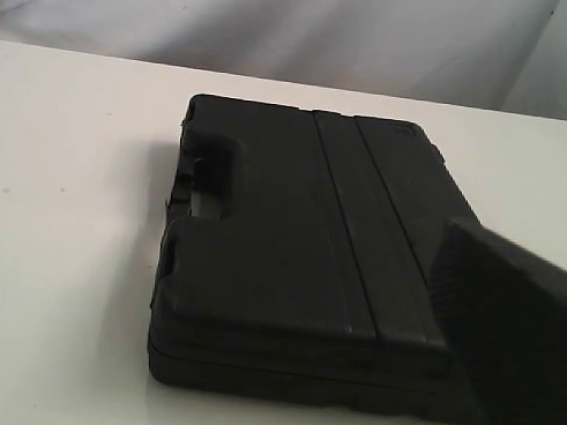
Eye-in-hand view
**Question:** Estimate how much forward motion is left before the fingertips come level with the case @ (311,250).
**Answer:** 0.193 metres or so.

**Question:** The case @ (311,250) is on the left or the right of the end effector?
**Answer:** For the case @ (311,250), it's right.

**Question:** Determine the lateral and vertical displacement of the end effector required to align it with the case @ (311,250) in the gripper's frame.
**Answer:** It's 0.063 metres right and 0.115 metres down.

